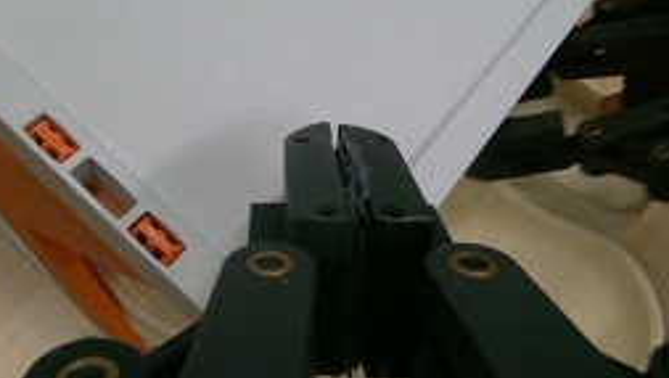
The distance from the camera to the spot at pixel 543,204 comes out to 13 inches.
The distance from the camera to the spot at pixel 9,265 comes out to 10 inches.
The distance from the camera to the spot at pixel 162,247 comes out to 4 inches.
